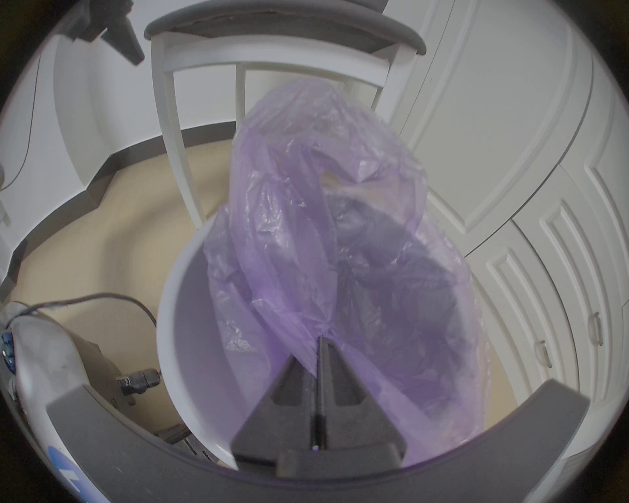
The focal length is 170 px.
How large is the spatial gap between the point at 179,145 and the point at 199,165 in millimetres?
417

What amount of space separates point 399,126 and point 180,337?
2.198 feet

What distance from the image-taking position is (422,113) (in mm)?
349

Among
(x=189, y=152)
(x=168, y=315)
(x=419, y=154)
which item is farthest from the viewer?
(x=189, y=152)

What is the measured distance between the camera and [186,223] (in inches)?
15.18

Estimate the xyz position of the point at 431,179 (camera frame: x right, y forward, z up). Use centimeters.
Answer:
(34.6, 41.5, 21.3)

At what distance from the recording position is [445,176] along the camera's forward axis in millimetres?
376

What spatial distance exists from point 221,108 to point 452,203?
0.973 meters

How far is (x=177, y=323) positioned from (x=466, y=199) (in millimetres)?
578

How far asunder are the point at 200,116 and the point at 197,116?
0.012m

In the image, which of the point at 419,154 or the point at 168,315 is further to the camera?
the point at 419,154

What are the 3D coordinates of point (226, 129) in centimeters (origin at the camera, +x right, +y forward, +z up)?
(-42.4, 64.6, 59.0)

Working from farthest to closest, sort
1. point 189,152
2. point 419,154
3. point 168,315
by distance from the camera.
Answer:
point 189,152
point 419,154
point 168,315

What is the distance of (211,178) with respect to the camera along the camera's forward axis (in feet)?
1.664

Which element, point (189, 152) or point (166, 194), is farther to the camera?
point (189, 152)

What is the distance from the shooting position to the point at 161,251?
1.070 feet

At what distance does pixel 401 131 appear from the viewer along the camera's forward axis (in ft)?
1.418

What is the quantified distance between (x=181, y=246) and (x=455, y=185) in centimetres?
72.5

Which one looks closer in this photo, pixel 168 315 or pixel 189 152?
pixel 168 315

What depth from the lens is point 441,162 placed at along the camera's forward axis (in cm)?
37.0

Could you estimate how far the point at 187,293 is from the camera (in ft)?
0.290

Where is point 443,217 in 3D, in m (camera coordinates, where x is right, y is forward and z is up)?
(0.379, 0.420, 0.102)

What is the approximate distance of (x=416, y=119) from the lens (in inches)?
14.64
